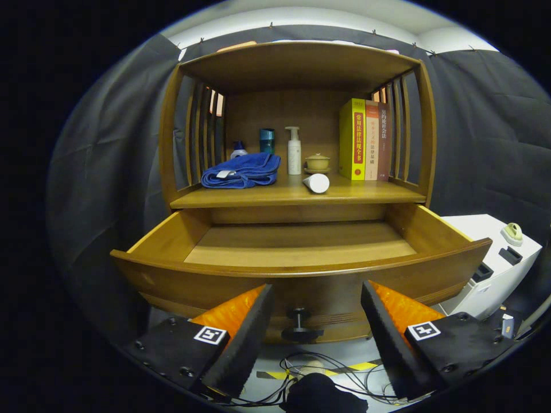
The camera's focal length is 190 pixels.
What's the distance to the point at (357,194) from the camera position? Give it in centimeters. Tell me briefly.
Measured from the camera, the point at (357,194) is 34.8cm away.

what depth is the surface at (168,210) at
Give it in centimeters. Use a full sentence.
The distance between the camera and the surface at (168,210) comes out to 38.9cm.

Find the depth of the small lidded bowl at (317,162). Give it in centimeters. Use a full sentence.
Seen from the camera, the small lidded bowl at (317,162) lies at a depth of 58.0cm.

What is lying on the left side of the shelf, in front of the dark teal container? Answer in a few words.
A folded blue towel

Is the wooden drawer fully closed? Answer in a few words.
No, it is open.

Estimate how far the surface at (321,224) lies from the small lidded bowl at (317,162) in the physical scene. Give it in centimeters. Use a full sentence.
The distance from the small lidded bowl at (317,162) to the surface at (321,224) is 23.3cm.

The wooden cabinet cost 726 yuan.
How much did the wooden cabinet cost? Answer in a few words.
726 yuan

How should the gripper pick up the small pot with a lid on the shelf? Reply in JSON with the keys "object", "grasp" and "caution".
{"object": "small lidded pot", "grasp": "hold the body gently from both sides", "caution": "keep it upright so the lid does not fall off"}

